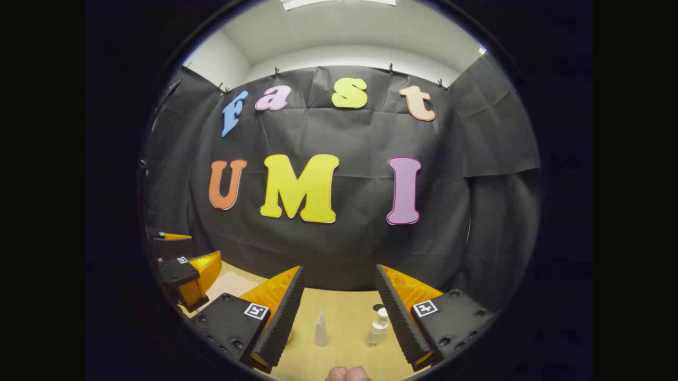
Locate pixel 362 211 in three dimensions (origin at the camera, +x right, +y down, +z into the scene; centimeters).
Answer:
(11.9, 2.5, 75.5)

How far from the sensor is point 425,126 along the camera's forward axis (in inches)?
28.95

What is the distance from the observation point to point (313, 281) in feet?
2.662

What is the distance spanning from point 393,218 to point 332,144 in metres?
0.483

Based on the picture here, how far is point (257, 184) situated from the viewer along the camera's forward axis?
0.845 metres

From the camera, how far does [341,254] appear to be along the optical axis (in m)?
0.780

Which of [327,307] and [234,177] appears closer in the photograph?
[327,307]

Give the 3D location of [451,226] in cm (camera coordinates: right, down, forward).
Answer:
(60.3, 12.0, 75.4)

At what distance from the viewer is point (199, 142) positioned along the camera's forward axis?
920 mm

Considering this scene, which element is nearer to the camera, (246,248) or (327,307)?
(327,307)

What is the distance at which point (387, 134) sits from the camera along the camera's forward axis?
0.758 meters

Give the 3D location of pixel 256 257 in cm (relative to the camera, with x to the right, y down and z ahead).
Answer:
(-43.9, 32.4, 84.9)

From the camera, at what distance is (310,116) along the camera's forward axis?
2.619 feet

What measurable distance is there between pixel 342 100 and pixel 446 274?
1.245 meters

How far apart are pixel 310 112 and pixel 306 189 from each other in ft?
1.569

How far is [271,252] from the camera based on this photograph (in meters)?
0.830

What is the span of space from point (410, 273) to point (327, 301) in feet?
1.434

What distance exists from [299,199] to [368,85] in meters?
0.825

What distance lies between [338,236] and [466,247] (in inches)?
30.34

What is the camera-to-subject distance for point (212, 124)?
909 mm
